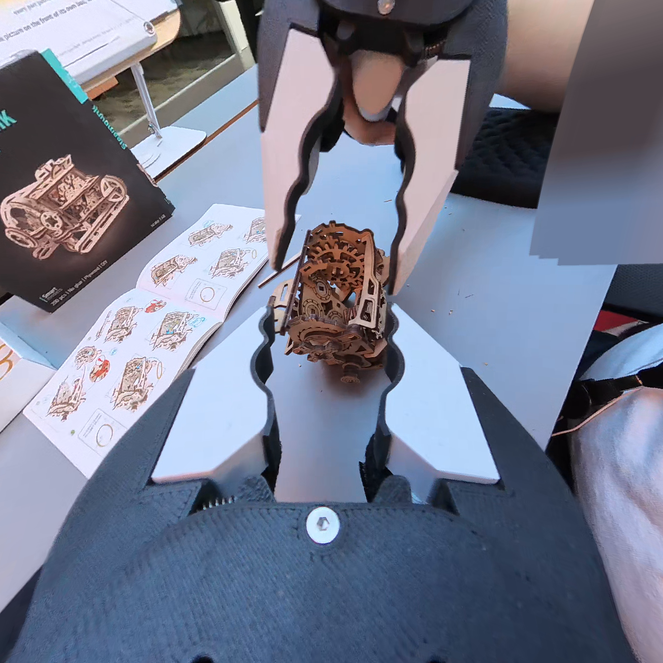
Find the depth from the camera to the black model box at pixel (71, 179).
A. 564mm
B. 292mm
B
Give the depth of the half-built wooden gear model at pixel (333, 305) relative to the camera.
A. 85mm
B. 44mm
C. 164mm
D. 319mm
C
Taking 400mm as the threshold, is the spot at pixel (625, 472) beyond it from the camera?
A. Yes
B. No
B
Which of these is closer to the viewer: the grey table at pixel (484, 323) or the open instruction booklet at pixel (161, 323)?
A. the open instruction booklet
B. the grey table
B
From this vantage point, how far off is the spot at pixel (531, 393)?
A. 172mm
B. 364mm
A
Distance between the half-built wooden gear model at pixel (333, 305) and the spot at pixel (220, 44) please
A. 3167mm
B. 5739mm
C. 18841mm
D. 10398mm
B
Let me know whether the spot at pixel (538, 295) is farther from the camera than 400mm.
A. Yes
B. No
B
